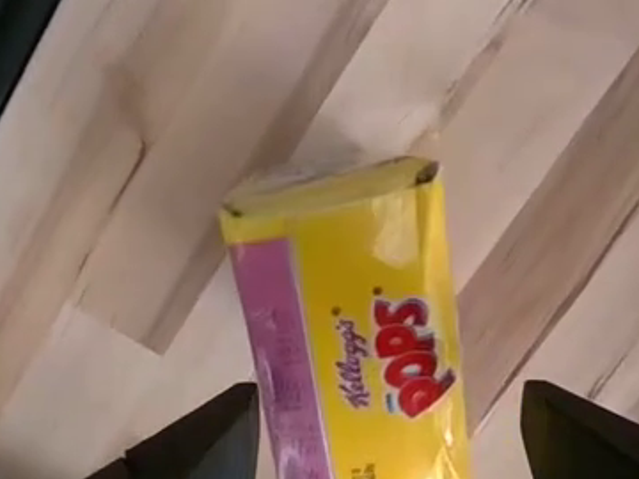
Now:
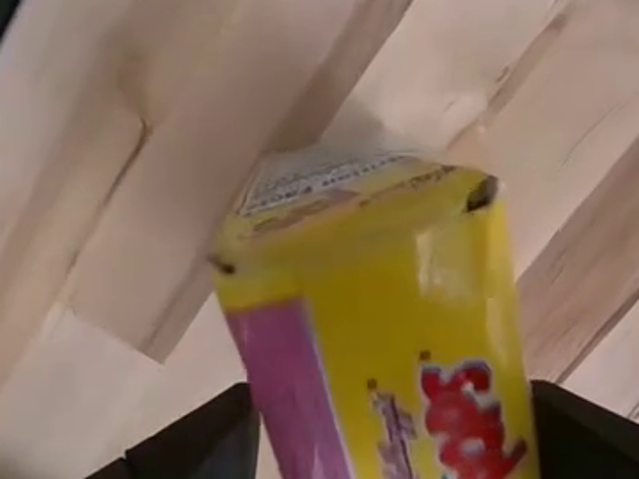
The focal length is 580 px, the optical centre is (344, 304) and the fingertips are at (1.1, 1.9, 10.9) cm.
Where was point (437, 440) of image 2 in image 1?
[383, 362]
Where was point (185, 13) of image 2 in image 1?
[178, 45]
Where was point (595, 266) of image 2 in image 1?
[544, 258]
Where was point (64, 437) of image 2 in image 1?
[73, 430]
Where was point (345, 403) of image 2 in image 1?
[314, 325]
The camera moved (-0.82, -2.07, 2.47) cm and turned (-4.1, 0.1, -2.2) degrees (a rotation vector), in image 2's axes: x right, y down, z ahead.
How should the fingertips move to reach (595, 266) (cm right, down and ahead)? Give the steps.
Match in image 1: (544, 258)
Lens distortion: small
Corrected for the turn = (544, 258) rotated by (4.1, -0.1, 2.2) degrees = (547, 224)
Disparity in x = 547 - 595 = -48 px
Pixels from centre = 547 - 344 = 203 px
Depth = (focal length * move right - pixels from centre * move ahead) / disparity = (580 * (-0.82) - 203 * 2.47) / (-48) = (-475.6 - 501.41) / (-48) = -977.01 / (-48) = 20.4 cm
Right of the camera = (x - centre x) * depth / focal length = (595 - 344) * 20.4 / 580 = 8.8 cm
Down from the camera = (y - centre y) * depth / focal length = (266 - 304) * 20.4 / 580 = -1.3 cm
From the fingertips = (right, down, depth) - fingertips = (8.8, -1.3, 20.4) - (1.1, 1.9, 10.9) = (7.7, -3.2, 9.5) cm
Between the fingers? no
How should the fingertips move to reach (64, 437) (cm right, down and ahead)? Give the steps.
Match in image 1: (73, 430)
Lens distortion: small
Corrected for the turn = (73, 430) rotated by (4.1, -0.1, 2.2) degrees = (71, 377)
Disparity in y = 377 - 437 = -60 px
Pixels from centre = 377 - 304 = 73 px
Depth = (focal length * move down - pixels from centre * move ahead) / disparity = (580 * (-2.07) - 73 * 2.47) / (-60) = (-1200.6 - 180.31) / (-60) = -1380.91 / (-60) = 23.0 cm
Right of the camera = (x - centre x) * depth / focal length = (64 - 344) * 23.0 / 580 = -11.1 cm
Down from the camera = (y - centre y) * depth / focal length = (437 - 304) * 23.0 / 580 = 5.3 cm
From the fingertips = (right, down, depth) - fingertips = (-11.1, 5.3, 23.0) - (1.1, 1.9, 10.9) = (-12.2, 3.4, 12.1) cm
Between the fingers? no
